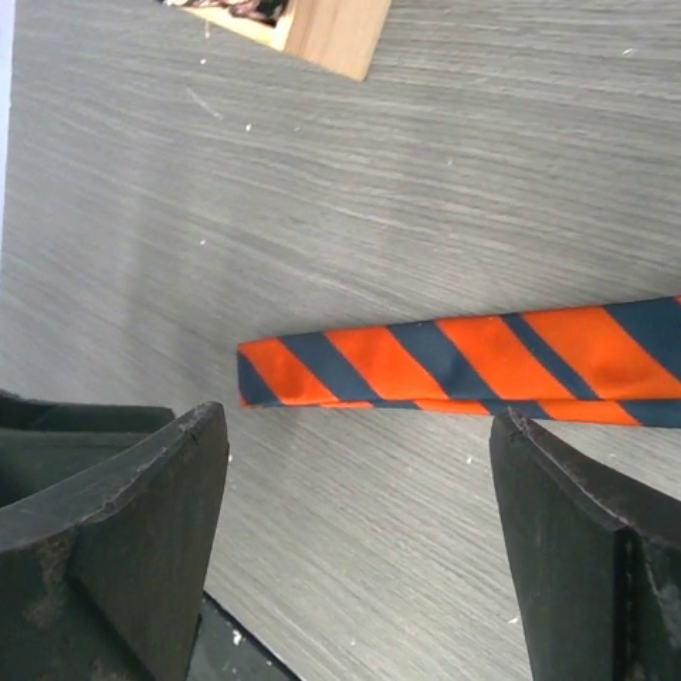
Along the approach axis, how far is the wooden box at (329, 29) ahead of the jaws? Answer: 179 millimeters from the fingertips.
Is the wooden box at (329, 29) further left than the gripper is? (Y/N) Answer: Y
